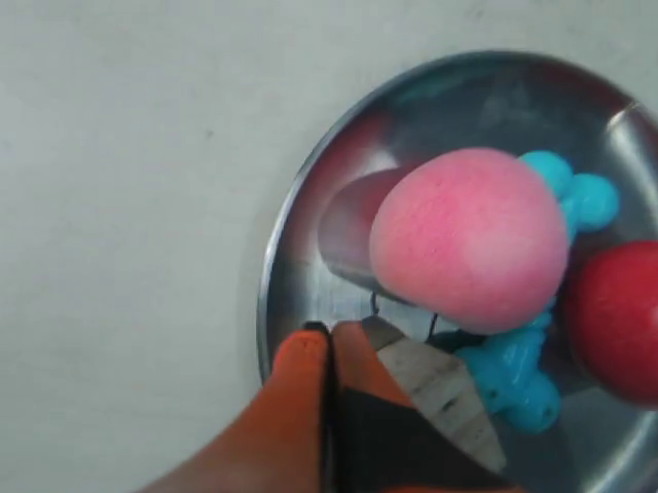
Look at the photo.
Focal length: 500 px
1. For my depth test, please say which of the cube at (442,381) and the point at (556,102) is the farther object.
The point at (556,102).
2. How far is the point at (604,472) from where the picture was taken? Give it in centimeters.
I'd estimate 26.4 cm.
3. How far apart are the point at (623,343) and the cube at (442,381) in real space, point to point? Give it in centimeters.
~7.8 cm
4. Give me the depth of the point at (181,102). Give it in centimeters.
About 22.3 cm from the camera.
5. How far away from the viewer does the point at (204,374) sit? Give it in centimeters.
Roughly 22.1 cm from the viewpoint.
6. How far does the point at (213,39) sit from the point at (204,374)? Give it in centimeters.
About 14.9 cm apart.
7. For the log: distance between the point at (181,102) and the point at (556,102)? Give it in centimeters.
I'd say 18.9 cm.
